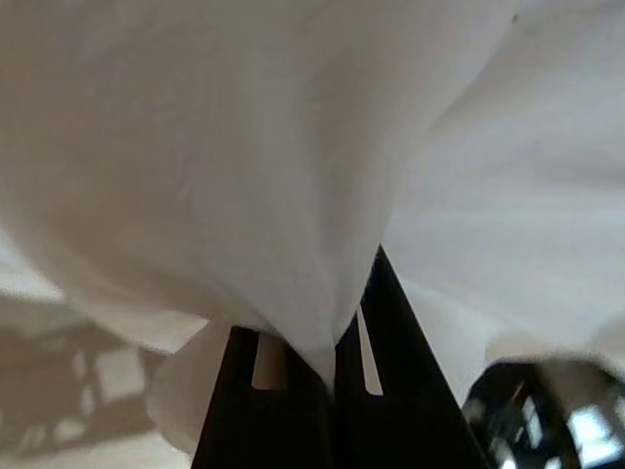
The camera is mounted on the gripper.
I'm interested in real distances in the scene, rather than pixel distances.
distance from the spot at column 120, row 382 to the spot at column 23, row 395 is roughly 16 cm
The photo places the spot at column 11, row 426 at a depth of 90 cm.
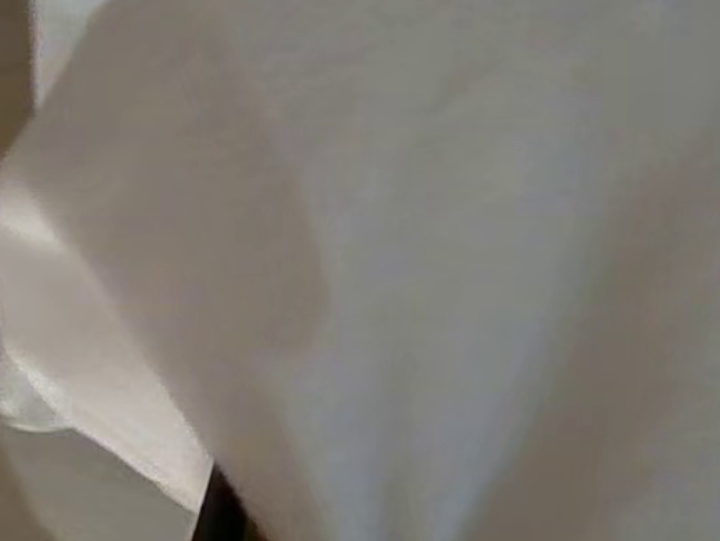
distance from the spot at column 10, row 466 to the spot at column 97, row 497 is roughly 9 cm
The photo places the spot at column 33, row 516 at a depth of 78 cm.
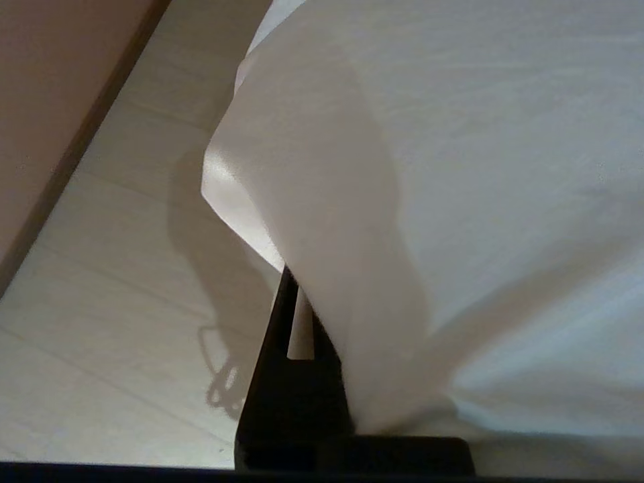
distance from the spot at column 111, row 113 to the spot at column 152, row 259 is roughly 38 cm
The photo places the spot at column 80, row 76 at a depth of 90 cm.
